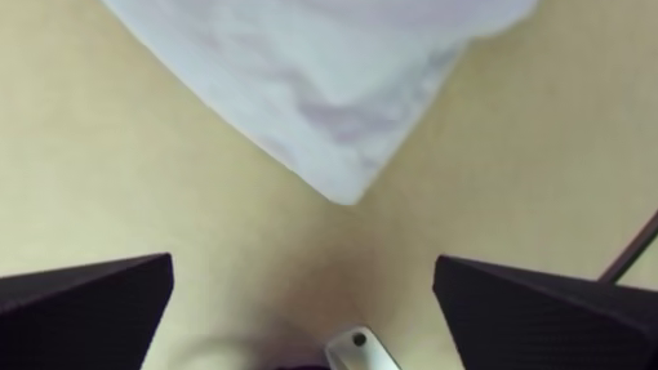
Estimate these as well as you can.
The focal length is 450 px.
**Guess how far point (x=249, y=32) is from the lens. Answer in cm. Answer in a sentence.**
The z-distance from the camera to point (x=249, y=32) is 19.6 centimeters.

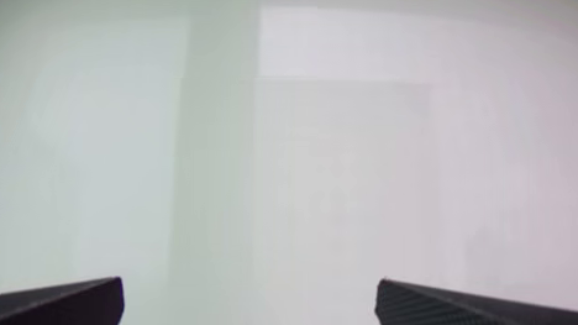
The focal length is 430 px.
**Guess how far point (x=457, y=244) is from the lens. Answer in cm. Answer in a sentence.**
The z-distance from the camera to point (x=457, y=244) is 63.6 centimeters.

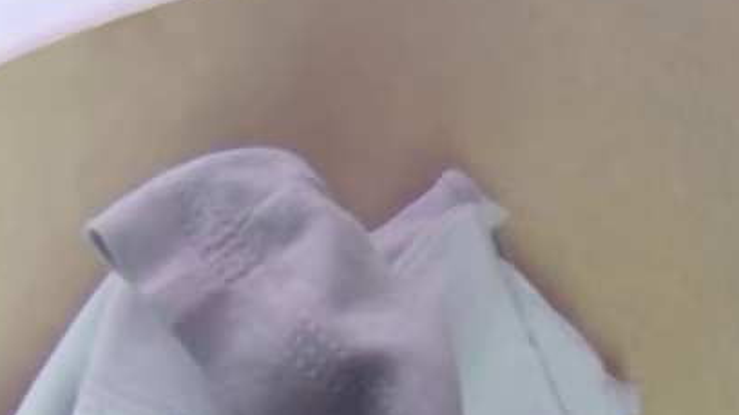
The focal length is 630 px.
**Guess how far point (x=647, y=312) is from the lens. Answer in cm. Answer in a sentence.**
The z-distance from the camera to point (x=647, y=312) is 34.9 centimeters.

